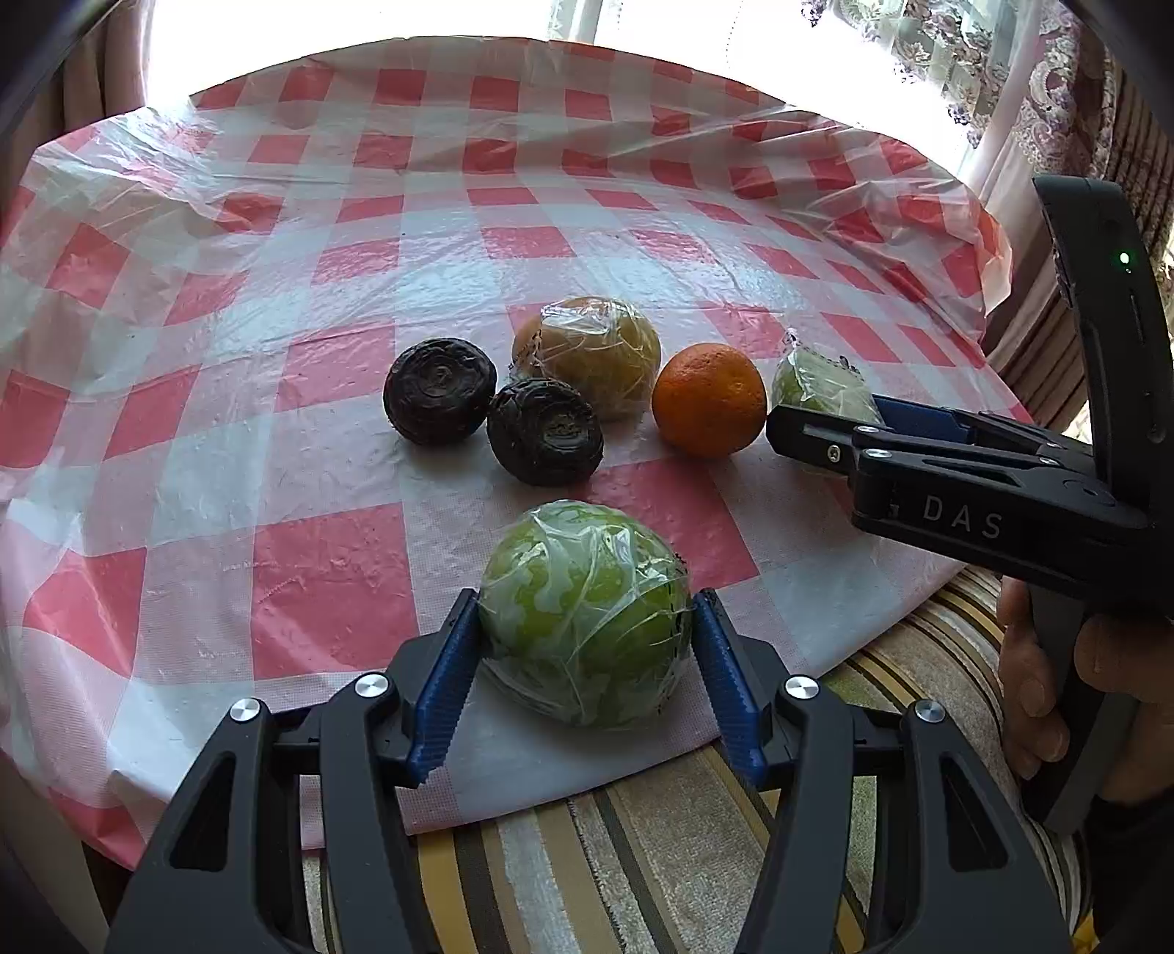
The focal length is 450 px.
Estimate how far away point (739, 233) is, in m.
0.364
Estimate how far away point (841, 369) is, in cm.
17.4
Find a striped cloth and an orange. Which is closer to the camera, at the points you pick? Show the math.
Striped cloth: at (650, 862), depth ≈ 8.8 cm
Orange: at (706, 395), depth ≈ 15.1 cm
Compare the depths: 8.8 < 15.1
Answer: striped cloth
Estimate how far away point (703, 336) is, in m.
0.233
